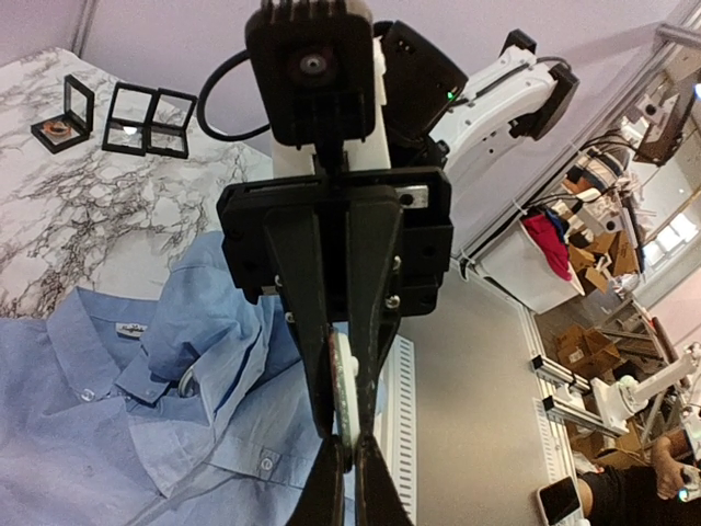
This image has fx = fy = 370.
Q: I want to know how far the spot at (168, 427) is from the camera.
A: about 20.0 centimetres
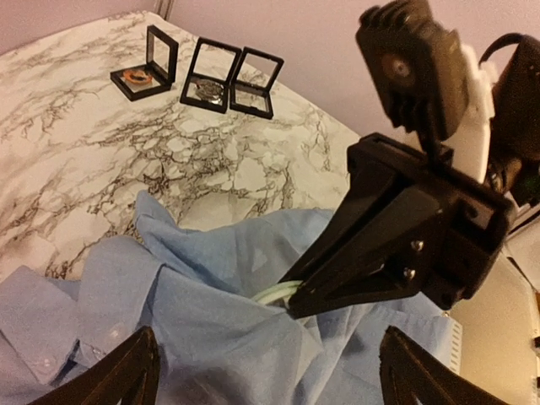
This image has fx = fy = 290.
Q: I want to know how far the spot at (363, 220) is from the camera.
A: about 12.5 centimetres
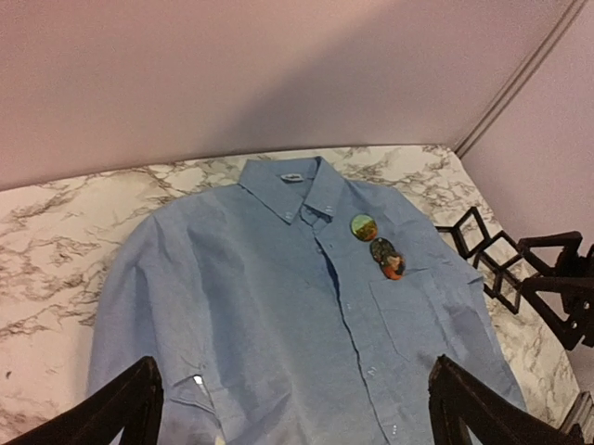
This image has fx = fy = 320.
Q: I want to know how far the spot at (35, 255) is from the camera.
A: about 30.3 centimetres
